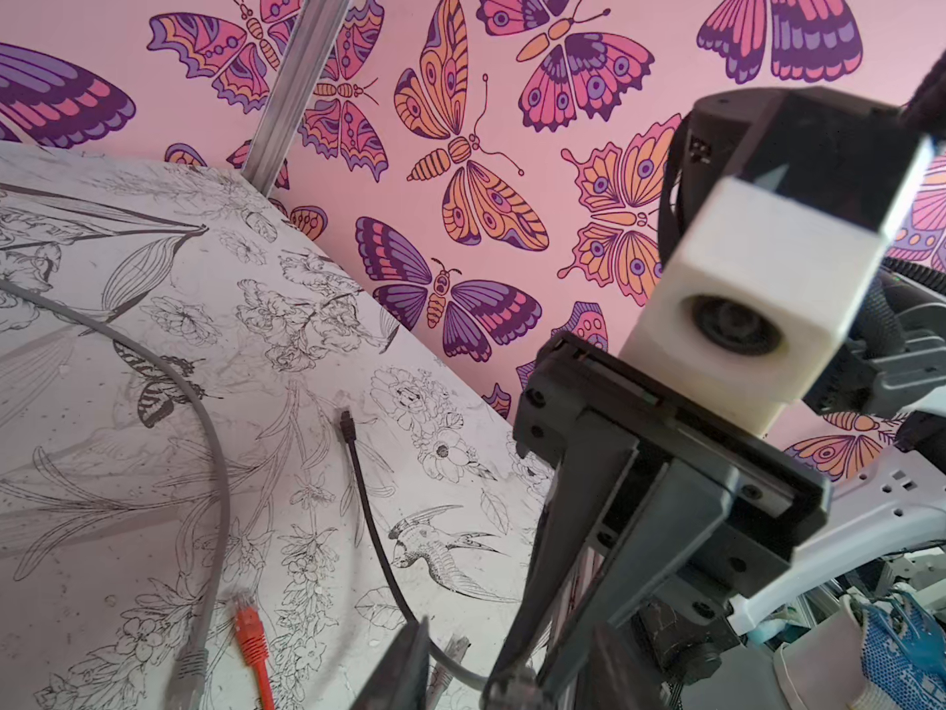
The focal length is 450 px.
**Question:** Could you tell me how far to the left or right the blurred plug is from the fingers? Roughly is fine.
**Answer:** Right by 3 millimeters.

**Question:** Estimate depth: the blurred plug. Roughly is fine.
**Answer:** Approximately 111 millimeters.

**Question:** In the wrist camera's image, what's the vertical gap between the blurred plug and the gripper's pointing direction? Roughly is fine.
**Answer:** Down by 26 millimeters.

